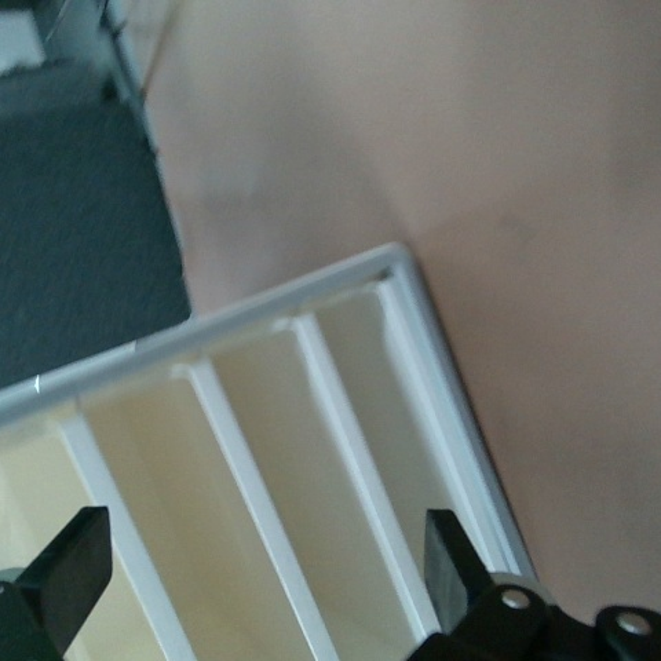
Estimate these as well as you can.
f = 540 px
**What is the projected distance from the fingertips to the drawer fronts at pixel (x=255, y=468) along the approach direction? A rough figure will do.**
11cm forward.

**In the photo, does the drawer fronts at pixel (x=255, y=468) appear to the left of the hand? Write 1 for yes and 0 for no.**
1

